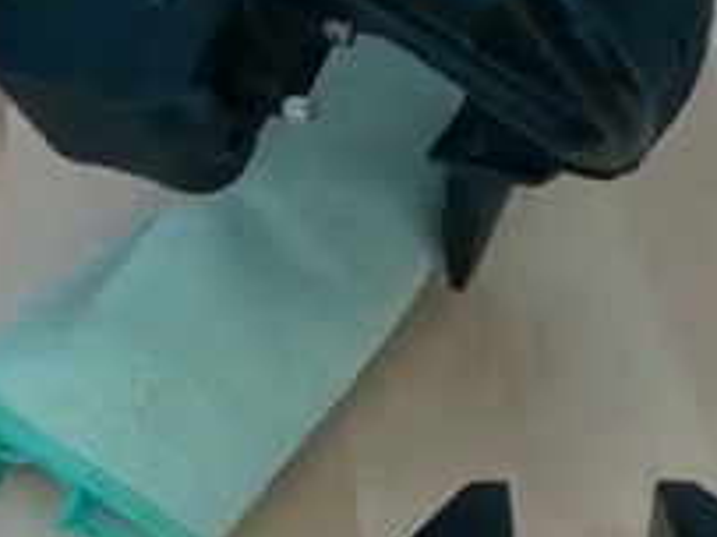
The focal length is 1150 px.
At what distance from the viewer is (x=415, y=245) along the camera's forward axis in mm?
314

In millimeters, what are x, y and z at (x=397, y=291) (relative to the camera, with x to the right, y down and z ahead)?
(11, 7, 310)

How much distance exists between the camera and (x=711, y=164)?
356 millimetres

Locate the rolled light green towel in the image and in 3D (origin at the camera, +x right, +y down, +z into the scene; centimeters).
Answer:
(206, 337), at (-3.7, 1.8, 28.9)

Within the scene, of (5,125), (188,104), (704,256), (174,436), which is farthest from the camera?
(5,125)

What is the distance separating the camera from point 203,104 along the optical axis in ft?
0.741

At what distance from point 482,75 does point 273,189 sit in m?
0.087

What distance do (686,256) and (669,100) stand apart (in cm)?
9.0

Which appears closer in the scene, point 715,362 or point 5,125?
point 715,362

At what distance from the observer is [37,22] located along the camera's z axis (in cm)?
23.9

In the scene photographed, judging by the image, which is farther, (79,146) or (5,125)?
(5,125)

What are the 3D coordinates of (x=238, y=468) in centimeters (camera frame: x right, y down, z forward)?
(-2.9, 4.9, 28.4)

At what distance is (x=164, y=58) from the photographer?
8.96 inches

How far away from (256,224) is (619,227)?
0.115 meters

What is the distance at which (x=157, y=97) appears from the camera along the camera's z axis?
22.5 cm

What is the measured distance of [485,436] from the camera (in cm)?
30.9

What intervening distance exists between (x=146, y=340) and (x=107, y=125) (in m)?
0.068

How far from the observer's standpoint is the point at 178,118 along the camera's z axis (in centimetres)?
22.7
